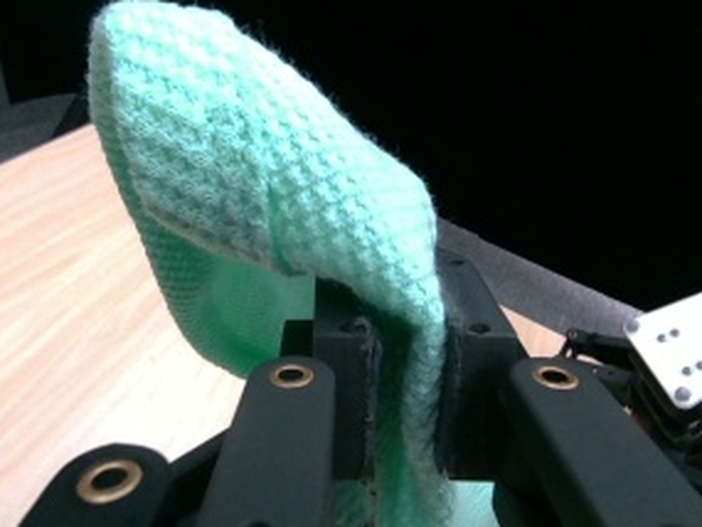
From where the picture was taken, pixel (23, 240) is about 37 cm away.
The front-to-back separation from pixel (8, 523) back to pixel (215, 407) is 7 cm.
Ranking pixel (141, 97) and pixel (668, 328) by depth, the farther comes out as pixel (668, 328).
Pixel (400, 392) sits 9 cm from the camera.
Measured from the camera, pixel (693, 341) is 28 cm away.
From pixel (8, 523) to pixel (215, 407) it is 11 cm.
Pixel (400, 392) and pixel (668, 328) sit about 25 cm from each other.
